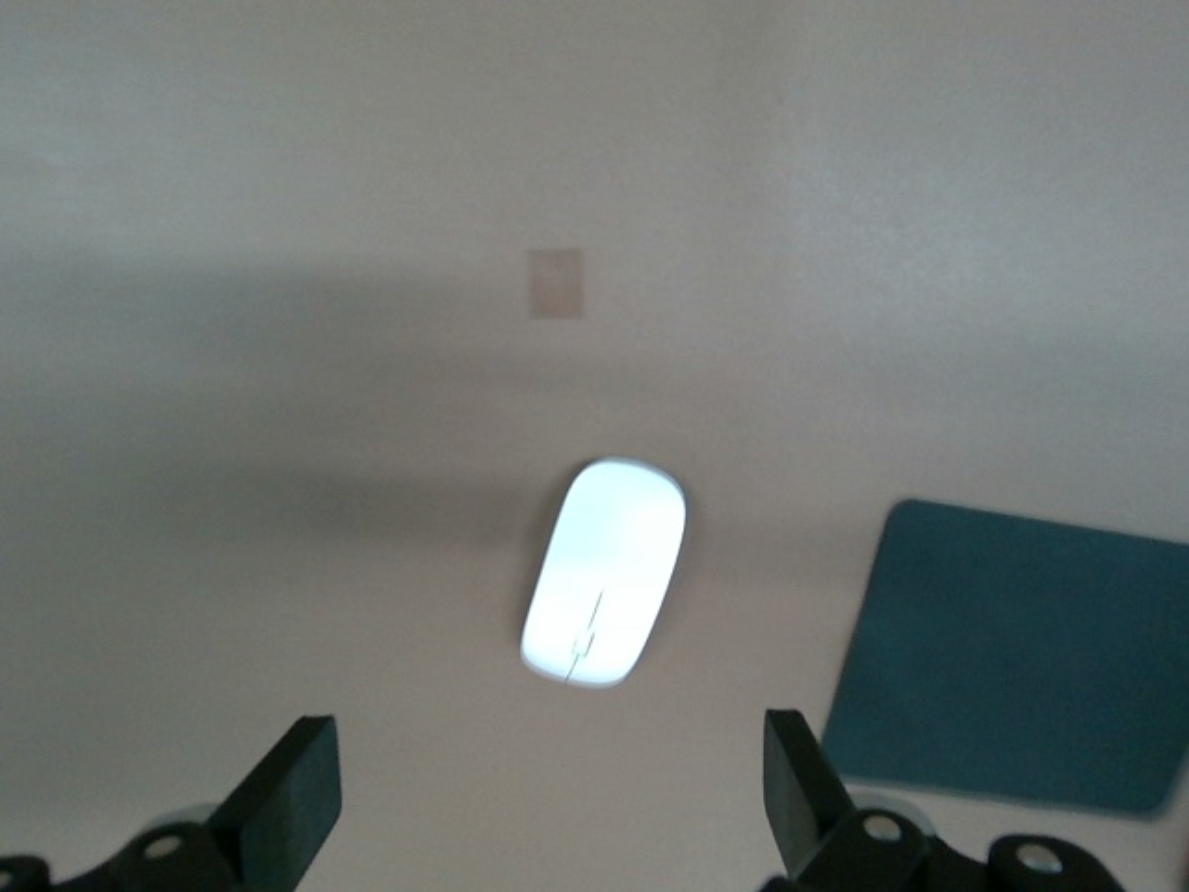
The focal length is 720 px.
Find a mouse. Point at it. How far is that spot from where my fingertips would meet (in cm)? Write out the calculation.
Where the fingertips would meet: at (555, 726), depth ≈ 16.4 cm
Mouse: at (617, 537), depth ≈ 33.7 cm
Forward = object depth − fingertip depth = 33.7 − 16.4 = 17.3 cm
Right of the fingertips ≈ 1.8 cm
Down from the fingertips ≈ -2.3 cm
Distance = √(forward² + right² + down²) = √(17.3² + 1.8² + (-2.3)²) = 17.5 cm
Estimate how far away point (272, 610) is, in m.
0.352
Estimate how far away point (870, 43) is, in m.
0.297
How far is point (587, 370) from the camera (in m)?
0.328
